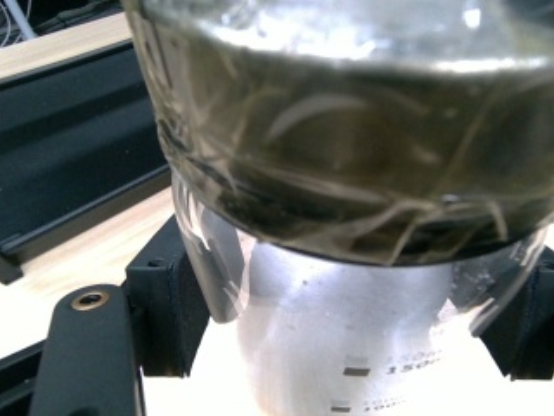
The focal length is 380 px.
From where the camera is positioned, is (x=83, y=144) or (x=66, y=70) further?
(x=66, y=70)

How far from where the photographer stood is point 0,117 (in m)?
0.306

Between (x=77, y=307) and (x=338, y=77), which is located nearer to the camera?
(x=338, y=77)

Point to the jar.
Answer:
(383, 163)

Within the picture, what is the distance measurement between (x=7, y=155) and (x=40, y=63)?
6.43 inches

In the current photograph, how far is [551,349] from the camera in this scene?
7.3 cm

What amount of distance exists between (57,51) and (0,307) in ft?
0.961

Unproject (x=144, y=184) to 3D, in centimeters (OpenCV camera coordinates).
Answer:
(-9.2, -1.6, 26.8)

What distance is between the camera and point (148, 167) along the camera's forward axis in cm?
27.0

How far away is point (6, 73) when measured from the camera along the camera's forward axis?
14.82 inches

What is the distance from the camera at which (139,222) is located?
0.878 ft

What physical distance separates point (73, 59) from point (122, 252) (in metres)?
0.216

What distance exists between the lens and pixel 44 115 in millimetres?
307

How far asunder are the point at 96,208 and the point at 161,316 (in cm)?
20.1

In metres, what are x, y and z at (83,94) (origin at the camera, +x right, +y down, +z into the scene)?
(-0.162, -0.096, 0.326)

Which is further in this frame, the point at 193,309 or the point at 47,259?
the point at 47,259

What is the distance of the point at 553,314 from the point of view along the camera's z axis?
0.233 feet

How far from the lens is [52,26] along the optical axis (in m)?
1.900
